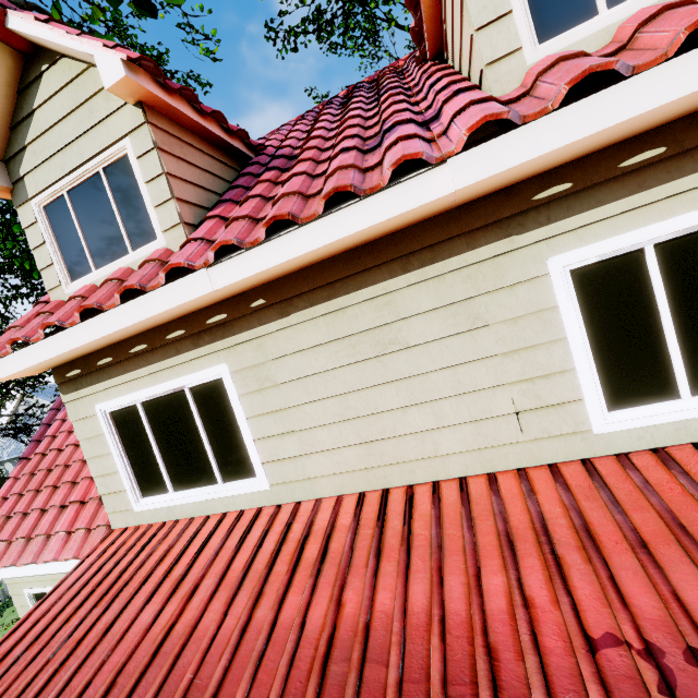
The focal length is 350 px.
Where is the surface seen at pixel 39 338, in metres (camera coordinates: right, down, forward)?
(-3.16, -0.11, 3.57)

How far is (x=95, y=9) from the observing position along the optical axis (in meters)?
4.98

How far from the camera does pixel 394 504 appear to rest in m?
3.05

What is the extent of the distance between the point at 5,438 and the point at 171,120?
51.3 m

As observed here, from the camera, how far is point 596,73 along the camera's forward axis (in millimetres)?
2334

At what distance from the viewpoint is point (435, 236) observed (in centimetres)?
279

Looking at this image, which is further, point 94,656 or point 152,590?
point 152,590

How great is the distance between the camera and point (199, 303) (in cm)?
326

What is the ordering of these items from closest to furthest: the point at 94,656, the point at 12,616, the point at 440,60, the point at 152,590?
the point at 94,656
the point at 152,590
the point at 440,60
the point at 12,616

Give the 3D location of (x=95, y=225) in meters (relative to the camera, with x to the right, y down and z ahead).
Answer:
(-2.78, -1.36, 3.82)

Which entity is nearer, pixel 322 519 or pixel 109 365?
pixel 322 519

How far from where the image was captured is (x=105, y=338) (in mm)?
3492

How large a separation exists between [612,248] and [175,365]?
4074 mm

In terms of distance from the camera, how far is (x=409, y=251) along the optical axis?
2.87 meters

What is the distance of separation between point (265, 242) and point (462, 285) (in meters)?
1.60

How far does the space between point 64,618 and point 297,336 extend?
3.40m

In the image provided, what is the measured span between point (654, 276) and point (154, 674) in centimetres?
446

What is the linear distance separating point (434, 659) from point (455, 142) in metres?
3.01

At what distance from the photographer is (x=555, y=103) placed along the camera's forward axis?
2.01 meters

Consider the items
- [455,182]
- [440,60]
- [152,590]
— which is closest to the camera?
[455,182]

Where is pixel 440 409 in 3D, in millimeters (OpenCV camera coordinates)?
(787, 523, 3018)

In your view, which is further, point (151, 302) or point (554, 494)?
point (151, 302)

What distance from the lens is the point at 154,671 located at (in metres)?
2.44
